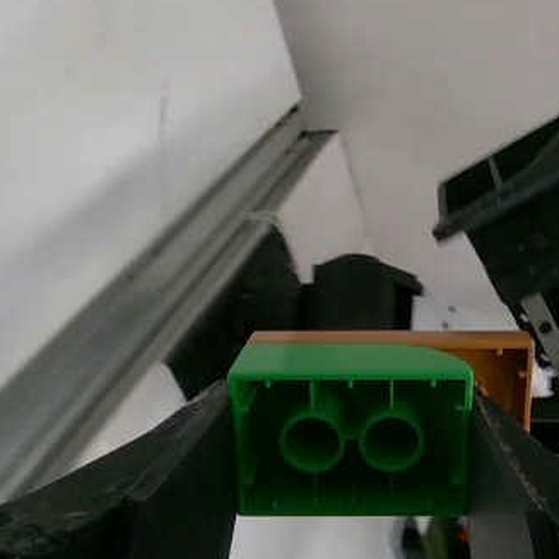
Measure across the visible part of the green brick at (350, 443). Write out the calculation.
True size ≈ 3.4 cm
Opposite edges: (350, 512), (351, 343)
Size in the image = √((351 − 350)² + (512 − 343)²) = 169 px
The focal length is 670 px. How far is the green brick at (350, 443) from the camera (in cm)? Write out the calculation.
Distance from the camera = focal length × true size ÷ size in the image = 670 × 3.4 ÷ 169 = 13.5 cm
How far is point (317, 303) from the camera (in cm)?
50.6
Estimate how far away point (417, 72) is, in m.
0.699
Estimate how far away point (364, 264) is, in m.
0.495
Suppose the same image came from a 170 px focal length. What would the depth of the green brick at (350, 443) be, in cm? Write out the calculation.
Distance from the camera = focal length × true size ÷ size in the image = 170 × 3.4 ÷ 169 = 3.4 cm
